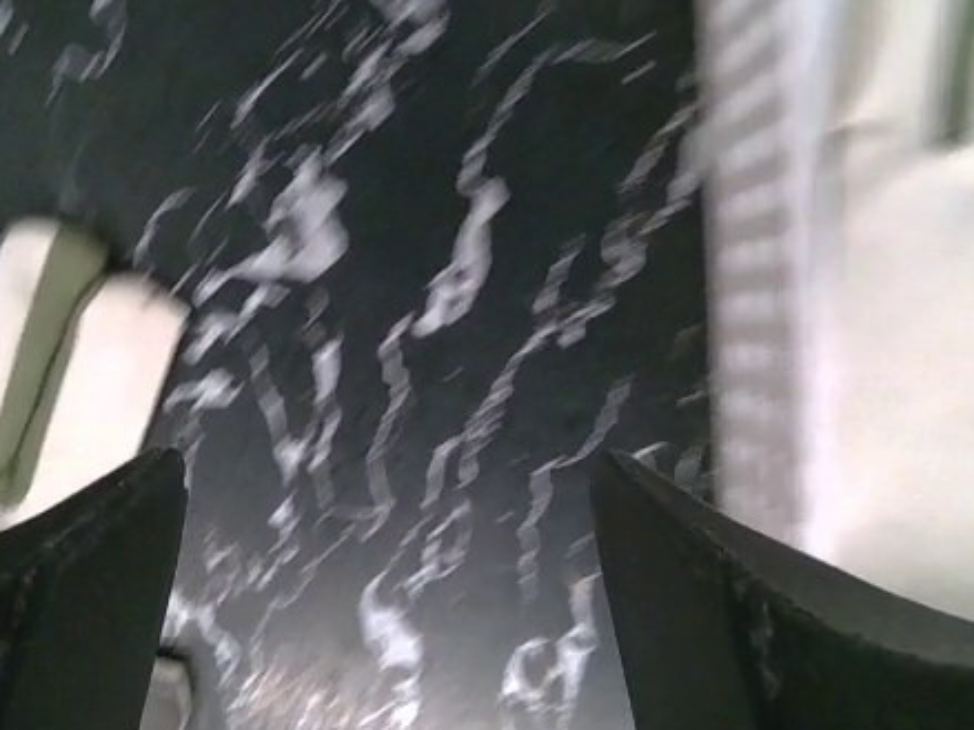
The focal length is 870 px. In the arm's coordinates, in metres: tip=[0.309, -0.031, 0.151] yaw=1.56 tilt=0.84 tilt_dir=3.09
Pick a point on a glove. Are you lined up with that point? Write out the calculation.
Glove: at (968, 484)
Going straight down, the gripper lands at: (376, 403)
Offset right in the image: about 0.184 m
Offset up in the image: about -0.024 m
Image right, in the arm's axes = (cos(yaw), sin(yaw)) = (cos(1.56), sin(1.56)) = (0.011, 1.000)
Image up, in the arm's axes = (-sin(yaw), cos(yaw)) = (-1.000, 0.011)
Move = offset right * image right + offset up * image up = 0.184 * (0.011, 1.000) + (-0.024) * (-1.000, 0.011) = (0.026, 0.184) m
Goal = tip + move = (0.309, -0.031) + (0.026, 0.184) = (0.335, 0.153) m
Distance to move = sqrt(0.026^2 + 0.184^2) = 0.186 m
Lined up (within 0.02 m)? 0.186 >= 0.02, so no
